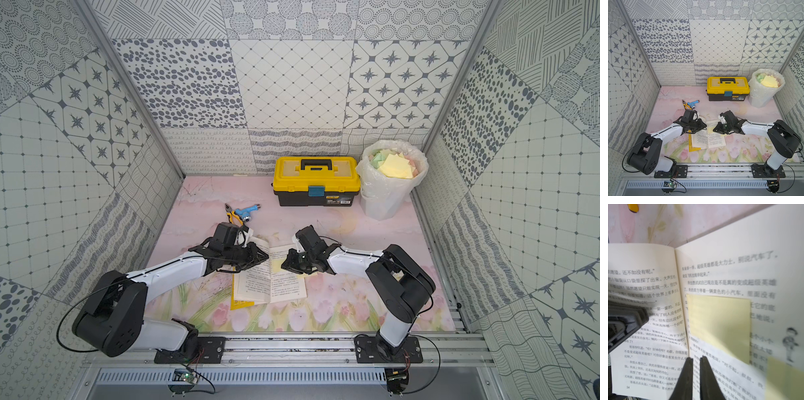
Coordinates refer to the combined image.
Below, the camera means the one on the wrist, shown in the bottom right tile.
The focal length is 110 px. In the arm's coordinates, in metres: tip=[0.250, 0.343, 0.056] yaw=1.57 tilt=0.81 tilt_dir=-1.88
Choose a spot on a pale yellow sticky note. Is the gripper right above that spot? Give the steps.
Pale yellow sticky note: pixel (719, 326)
Going straight down, the gripper lands at: (716, 346)
Offset right in the picture ≈ 0.004 m
Offset up in the picture ≈ 0.024 m
Picture right, in the arm's axes = (cos(yaw), sin(yaw)) = (cos(1.57), sin(1.57)) = (0.001, 1.000)
Picture up, in the arm's axes = (-sin(yaw), cos(yaw)) = (-1.000, 0.001)
Move = offset right · picture right + offset up · picture up = 0.004 · (0.001, 1.000) + 0.024 · (-1.000, 0.001) = (-0.024, 0.004) m
Goal = tip + move = (0.250, 0.343) + (-0.024, 0.004) = (0.226, 0.347) m
Length of the move = √((-0.024)² + 0.004²) = 0.024 m
Lined up (within 0.02 m)? 0.024 ≥ 0.02, so no
